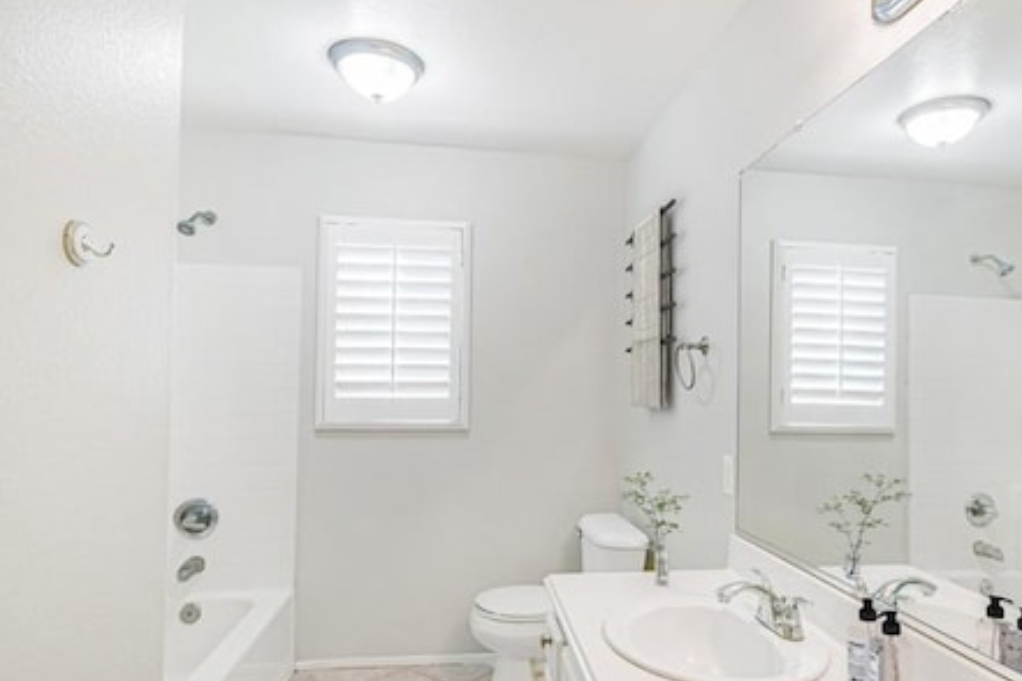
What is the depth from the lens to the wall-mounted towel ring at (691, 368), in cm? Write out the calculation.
Edges: (691, 340), (691, 391)
True span parallel to the image plane ≈ 18.1 cm
Span in pixels = 391 - 340 = 51 px
Focal length ≈ 640 px
Depth = focal length · true span / span in pixels = 640 · 18.1 / 51 = 227.1 cm
